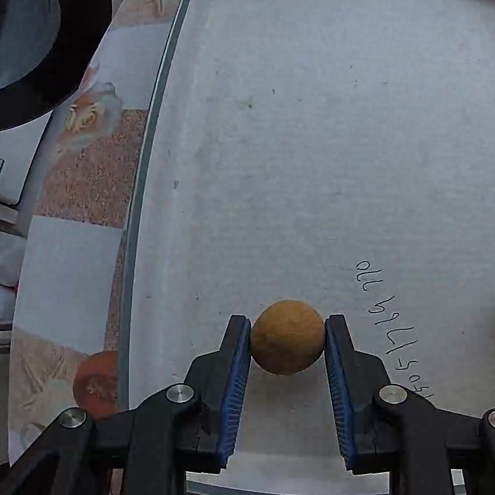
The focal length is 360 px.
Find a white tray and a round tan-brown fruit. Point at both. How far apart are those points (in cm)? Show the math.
White tray: at (376, 115), depth ≈ 15.7 cm
Round tan-brown fruit: at (286, 341), depth ≈ 10.8 cm
Difference in the image plane ≈ 9.7 cm
Depth difference = 15.7 − 10.8 = 4.9 cm
Distance = √(difference in the image plane² + depth difference²) = √(9.7² + 4.9²) = 10.9 cm
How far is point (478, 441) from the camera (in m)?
0.062
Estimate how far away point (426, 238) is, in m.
0.143
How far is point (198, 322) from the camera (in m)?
0.143
